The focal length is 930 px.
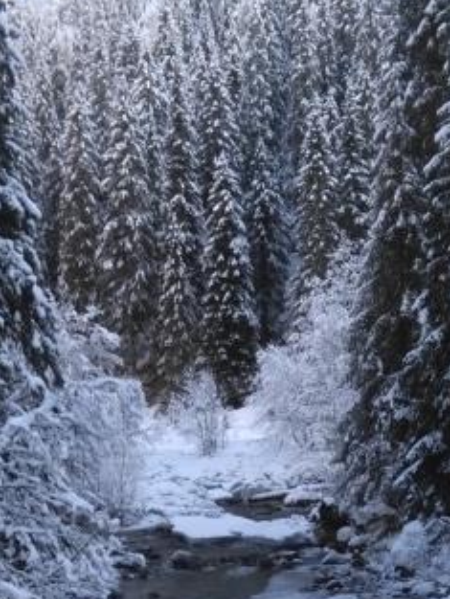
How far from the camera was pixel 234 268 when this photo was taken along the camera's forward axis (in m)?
45.4

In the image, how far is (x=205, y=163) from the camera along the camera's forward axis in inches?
2095

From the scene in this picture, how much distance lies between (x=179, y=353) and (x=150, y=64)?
24835 mm

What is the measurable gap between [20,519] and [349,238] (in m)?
36.8

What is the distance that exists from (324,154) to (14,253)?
118 feet

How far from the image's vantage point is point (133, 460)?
30.4 meters

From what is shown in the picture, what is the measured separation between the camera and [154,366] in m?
46.6

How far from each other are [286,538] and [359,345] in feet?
22.9

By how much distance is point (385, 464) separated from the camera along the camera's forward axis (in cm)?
2175

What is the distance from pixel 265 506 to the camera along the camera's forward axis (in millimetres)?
33693

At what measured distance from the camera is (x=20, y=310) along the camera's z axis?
13.4 metres

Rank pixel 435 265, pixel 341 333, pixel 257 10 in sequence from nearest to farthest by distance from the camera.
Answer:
pixel 435 265 → pixel 341 333 → pixel 257 10

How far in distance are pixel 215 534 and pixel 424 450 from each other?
399 inches

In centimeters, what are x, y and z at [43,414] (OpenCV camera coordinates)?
(-194, 123, 984)

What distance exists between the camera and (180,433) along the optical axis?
4439 centimetres

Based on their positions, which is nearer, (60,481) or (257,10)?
(60,481)

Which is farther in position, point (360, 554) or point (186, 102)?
point (186, 102)

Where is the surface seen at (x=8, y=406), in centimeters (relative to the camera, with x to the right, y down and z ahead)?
(-288, 143, 1229)

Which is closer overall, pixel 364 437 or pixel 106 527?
pixel 106 527

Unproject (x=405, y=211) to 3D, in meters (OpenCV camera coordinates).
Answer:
(4.13, -1.96, 21.94)

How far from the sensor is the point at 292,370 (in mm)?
35956

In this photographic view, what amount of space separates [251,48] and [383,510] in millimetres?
53816

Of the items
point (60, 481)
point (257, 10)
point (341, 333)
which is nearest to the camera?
point (60, 481)
